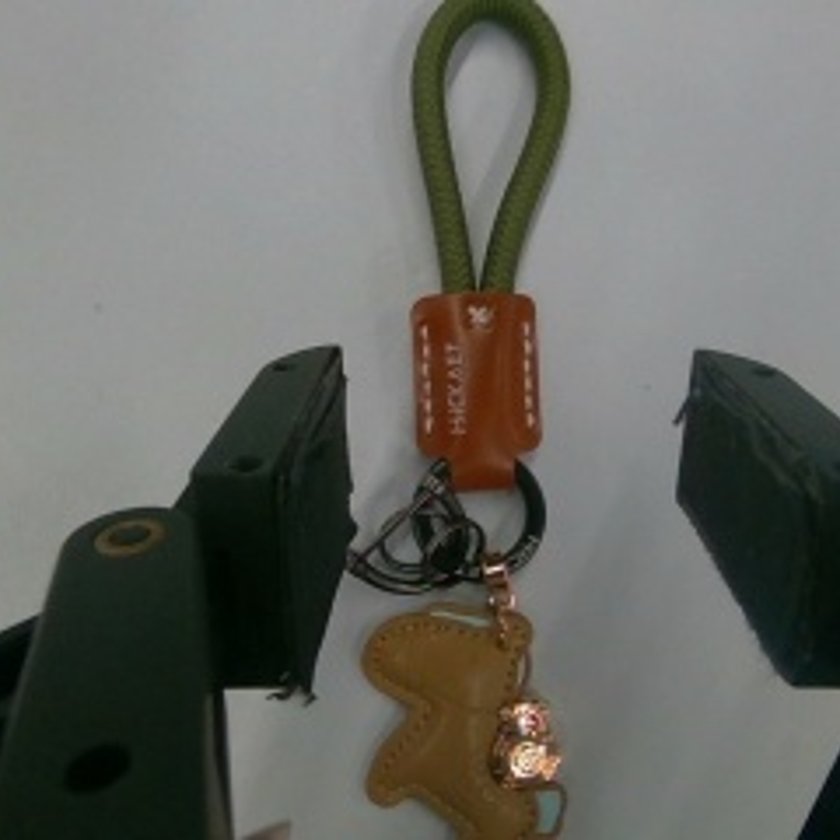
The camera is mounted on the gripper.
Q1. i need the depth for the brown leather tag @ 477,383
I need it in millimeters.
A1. Roughly 152 millimeters.

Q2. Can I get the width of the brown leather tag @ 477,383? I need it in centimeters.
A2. Roughly 2.4 centimeters.

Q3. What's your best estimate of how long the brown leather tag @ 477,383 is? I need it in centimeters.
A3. Roughly 3.9 centimeters.

